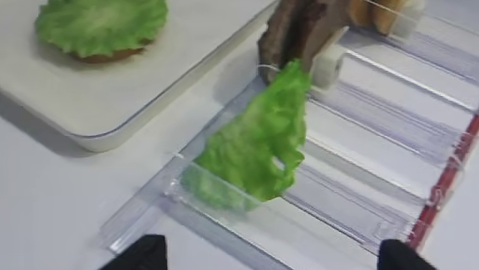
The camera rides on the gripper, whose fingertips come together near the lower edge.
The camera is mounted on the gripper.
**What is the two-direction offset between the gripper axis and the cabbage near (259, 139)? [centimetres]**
left: 1.1 / down: 2.2

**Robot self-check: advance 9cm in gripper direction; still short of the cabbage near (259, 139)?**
yes

